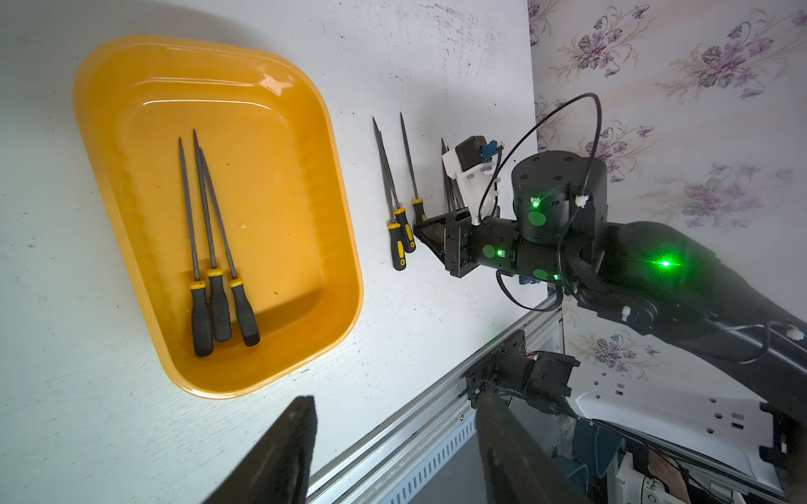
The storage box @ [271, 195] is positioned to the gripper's left.
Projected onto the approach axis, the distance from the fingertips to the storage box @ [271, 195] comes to 22.3 cm.
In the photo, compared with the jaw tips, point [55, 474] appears lower.
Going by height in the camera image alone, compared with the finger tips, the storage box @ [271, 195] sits higher.
